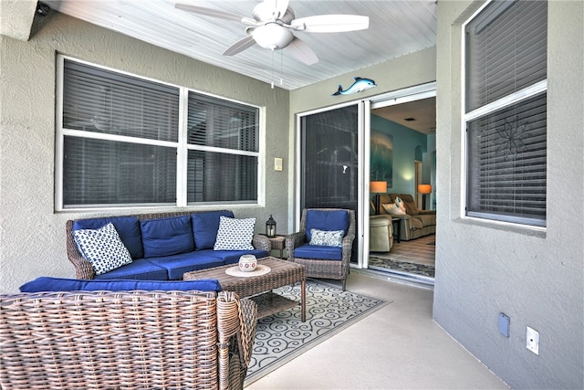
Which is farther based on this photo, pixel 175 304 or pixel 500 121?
pixel 500 121

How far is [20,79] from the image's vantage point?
278 centimetres

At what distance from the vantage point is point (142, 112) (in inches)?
145

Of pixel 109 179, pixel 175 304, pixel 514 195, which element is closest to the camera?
pixel 175 304

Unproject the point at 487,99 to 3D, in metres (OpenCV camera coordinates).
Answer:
(1.47, -0.72, 2.29)

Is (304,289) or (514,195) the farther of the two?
(304,289)

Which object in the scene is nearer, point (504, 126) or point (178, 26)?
point (504, 126)

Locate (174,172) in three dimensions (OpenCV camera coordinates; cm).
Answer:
(-152, -30, 396)

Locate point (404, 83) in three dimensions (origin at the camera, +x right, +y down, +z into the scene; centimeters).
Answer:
(144, -142, 389)

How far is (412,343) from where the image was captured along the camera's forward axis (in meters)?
2.37

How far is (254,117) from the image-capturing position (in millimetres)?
4871

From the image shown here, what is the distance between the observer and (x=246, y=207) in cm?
463

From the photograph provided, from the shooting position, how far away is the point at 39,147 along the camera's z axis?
2.90 m

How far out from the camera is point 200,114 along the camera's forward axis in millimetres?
4207

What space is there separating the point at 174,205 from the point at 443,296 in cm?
321

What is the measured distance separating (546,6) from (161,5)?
2961 mm

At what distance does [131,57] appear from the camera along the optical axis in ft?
11.5

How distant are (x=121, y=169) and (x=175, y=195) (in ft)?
2.31

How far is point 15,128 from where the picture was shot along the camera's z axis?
276 centimetres

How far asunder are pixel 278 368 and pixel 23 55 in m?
3.48

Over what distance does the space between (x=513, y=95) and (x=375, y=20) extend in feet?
5.53

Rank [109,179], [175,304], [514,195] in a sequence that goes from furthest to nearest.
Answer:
1. [109,179]
2. [514,195]
3. [175,304]

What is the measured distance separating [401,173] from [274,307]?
6.66 m
